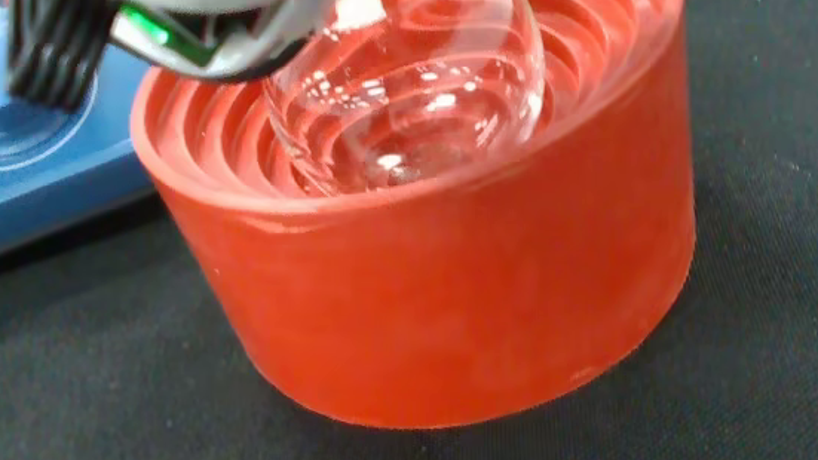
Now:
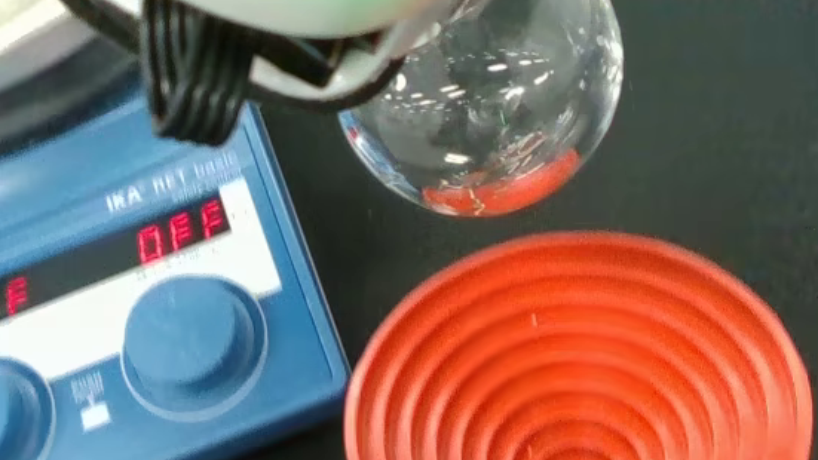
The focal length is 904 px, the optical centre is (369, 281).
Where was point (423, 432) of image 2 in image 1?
[241, 120]
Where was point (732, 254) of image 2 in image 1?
hidden
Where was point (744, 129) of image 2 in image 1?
out of view
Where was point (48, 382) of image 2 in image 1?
out of view
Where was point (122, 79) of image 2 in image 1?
out of view
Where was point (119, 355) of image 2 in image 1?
out of view
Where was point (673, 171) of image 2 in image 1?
out of view
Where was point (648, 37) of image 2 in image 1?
out of view
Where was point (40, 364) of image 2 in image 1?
out of view
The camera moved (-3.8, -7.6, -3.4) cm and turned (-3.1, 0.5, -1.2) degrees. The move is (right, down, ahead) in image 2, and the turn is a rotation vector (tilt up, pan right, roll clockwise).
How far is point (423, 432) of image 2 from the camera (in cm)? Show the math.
In image 1: (241, 120)
Lens distortion: small
Corrected for the turn = (241, 120) rotated by (3.1, -0.5, 1.2) degrees = (235, 66)
Parallax in y = 66 - 432 = -366 px
Pixels from centre = 66 - 281 = -215 px
Depth = (focal length * move down - pixels from centre * move ahead) / parallax = (904 * (-7.6) - (-215) * (-3.4)) / (-366) = (-6870.4 - 731) / (-366) = -7601.4 / (-366) = 20.8 cm
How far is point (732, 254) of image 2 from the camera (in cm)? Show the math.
In image 1: hidden, so can't triangulate
Depth by eye: about 27.1 cm
